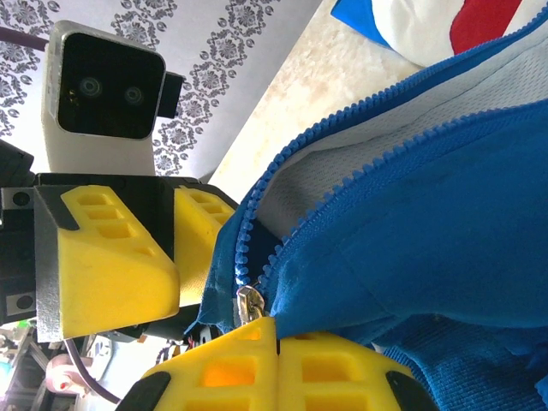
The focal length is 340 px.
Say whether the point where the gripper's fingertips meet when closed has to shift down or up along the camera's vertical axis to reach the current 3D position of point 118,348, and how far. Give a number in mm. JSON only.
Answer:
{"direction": "down", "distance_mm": 241}

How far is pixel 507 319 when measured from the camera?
79 millimetres

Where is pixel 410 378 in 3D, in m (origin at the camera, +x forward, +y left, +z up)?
(0.062, -0.025, -0.031)

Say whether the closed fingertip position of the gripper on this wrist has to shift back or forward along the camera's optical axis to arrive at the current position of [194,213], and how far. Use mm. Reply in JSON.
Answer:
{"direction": "forward", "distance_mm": 52}

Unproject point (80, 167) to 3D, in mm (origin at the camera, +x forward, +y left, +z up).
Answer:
(157, 91, 20)

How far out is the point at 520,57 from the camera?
12.3 cm

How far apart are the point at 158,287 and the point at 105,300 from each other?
0.017 meters

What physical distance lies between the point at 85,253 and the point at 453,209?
0.102 m

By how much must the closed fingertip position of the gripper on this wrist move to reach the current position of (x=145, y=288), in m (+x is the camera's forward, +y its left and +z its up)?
(0.010, 0.040, 0.011)

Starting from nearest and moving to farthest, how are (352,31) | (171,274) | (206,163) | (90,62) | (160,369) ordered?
(160,369) < (171,274) < (90,62) < (352,31) < (206,163)

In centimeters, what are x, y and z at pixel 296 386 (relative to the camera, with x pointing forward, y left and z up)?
(5.9, -0.4, -3.1)

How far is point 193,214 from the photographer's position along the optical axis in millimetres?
146

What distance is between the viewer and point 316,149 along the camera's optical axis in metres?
0.109

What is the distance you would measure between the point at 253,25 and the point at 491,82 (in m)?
0.538

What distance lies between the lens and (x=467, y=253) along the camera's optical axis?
0.076 metres

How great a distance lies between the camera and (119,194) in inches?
6.34

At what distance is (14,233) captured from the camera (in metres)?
0.141

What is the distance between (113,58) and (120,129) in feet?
0.107

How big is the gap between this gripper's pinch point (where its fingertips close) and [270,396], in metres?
0.037

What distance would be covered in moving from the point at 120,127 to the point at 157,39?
1.526 ft

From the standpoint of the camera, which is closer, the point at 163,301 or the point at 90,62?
the point at 163,301

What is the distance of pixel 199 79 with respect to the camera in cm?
59.4

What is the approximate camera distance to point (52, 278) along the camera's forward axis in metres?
0.108

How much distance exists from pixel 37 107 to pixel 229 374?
2.073ft

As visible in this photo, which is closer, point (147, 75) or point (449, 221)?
point (449, 221)

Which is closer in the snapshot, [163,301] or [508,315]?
[508,315]

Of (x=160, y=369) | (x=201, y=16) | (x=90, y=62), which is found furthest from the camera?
(x=201, y=16)
